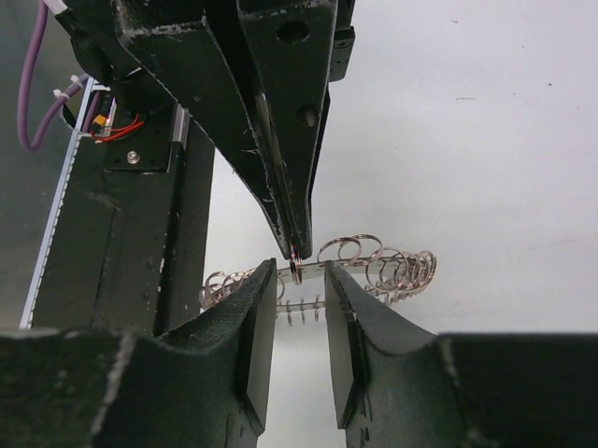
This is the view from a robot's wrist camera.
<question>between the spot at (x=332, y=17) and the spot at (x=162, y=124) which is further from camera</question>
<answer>The spot at (x=162, y=124).</answer>
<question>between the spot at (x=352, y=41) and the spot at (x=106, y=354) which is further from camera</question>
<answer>The spot at (x=352, y=41).</answer>
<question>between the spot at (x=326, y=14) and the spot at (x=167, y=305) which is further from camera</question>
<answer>The spot at (x=167, y=305).</answer>
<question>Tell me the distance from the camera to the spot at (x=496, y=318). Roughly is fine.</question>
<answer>36 centimeters.</answer>
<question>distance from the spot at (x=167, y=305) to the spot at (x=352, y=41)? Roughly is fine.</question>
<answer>31 centimeters.</answer>
